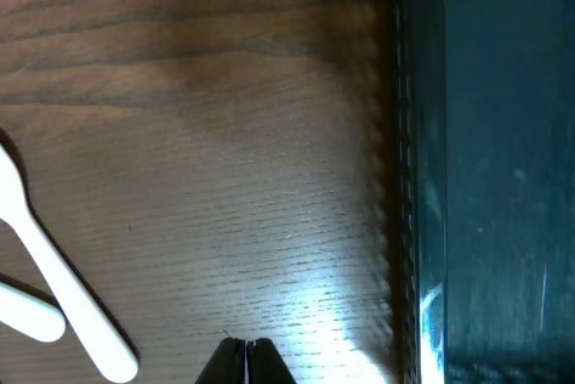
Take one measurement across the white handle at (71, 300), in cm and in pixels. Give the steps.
Real size ~ 10.4 cm
Endpoints: (13, 222), (129, 379)
Size in pixels = sqrt((129 - 13)**2 + (379 - 222)**2) = 195 px
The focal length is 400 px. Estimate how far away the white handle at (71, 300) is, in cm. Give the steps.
Distance from the camera = focal length * real size / size in pixels = 400 * 10.4 / 195 = 21.3 cm
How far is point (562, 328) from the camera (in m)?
0.179
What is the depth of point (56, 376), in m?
0.227
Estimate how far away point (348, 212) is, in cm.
18.6
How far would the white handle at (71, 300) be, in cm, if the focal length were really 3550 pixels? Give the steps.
Distance from the camera = focal length * real size / size in pixels = 3550 * 10.4 / 195 = 189.3 cm
